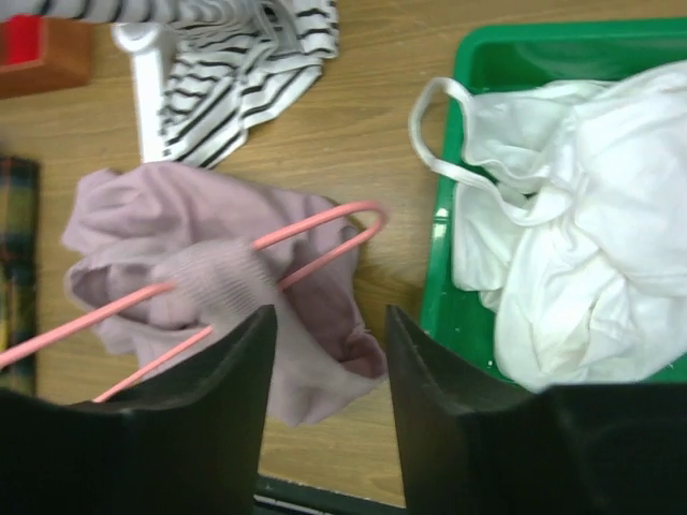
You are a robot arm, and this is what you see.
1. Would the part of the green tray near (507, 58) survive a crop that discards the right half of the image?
No
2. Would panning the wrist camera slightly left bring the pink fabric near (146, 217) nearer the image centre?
Yes
